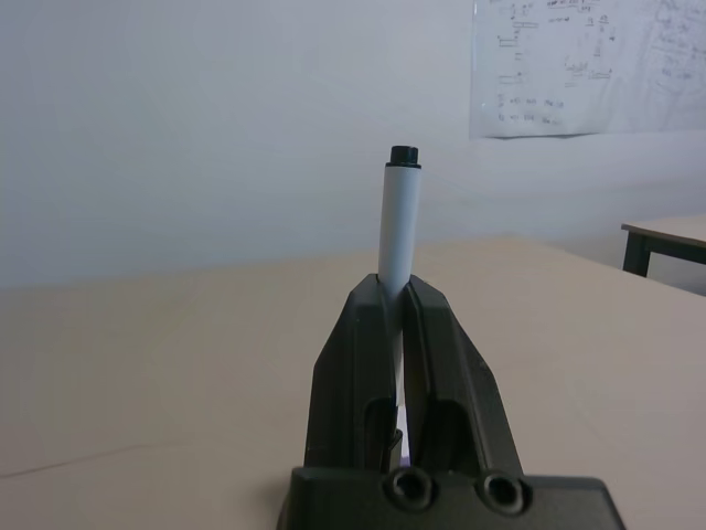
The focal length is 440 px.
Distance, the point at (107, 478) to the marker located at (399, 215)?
36.9 cm
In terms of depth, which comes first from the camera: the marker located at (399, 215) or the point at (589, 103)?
the marker located at (399, 215)
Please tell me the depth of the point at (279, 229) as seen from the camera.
101.0 cm
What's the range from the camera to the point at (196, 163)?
92.5 cm
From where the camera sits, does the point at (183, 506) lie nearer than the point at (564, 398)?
yes
